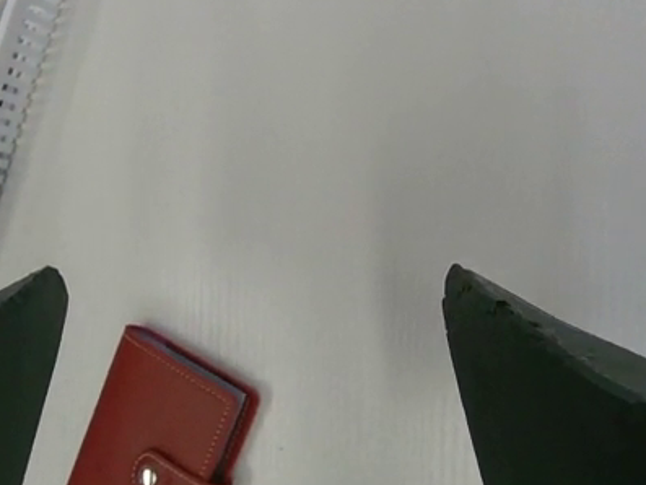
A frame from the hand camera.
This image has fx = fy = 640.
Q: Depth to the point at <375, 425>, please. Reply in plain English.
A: Looks like 27.1 cm.
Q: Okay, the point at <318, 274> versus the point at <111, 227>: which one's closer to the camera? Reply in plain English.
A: Looks like the point at <318, 274>.
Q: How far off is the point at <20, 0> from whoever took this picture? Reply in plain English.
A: The camera is 32.8 cm from the point at <20, 0>.
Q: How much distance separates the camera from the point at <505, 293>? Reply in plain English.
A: About 12.9 cm.
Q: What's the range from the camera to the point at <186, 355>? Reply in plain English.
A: It's roughly 30.8 cm from the lens.
